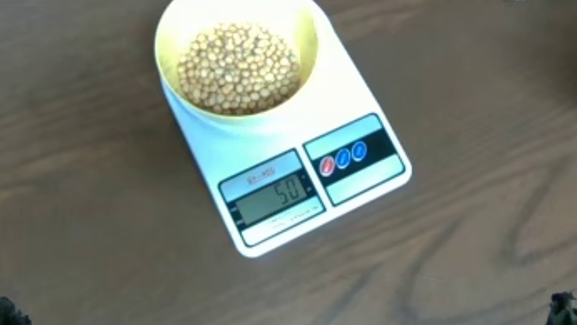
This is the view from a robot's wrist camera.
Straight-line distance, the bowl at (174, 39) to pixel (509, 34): 30.5 cm.
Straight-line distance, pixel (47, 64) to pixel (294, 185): 24.0 cm.
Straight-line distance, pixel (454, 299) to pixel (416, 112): 15.6 cm.
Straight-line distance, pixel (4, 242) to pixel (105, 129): 11.5 cm.
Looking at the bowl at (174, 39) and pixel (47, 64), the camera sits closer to the bowl at (174, 39).
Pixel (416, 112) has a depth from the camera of 46.4 cm.
